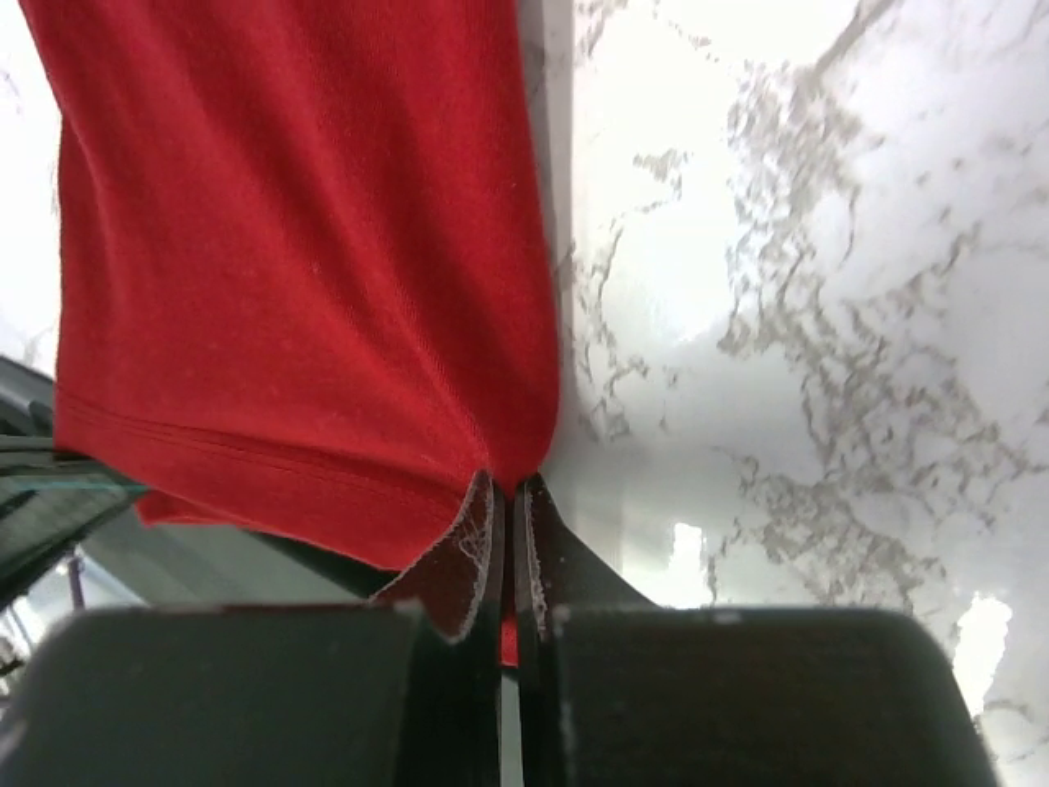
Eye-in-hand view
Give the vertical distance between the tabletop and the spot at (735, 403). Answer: 0 millimeters
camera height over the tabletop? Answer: 104 millimeters
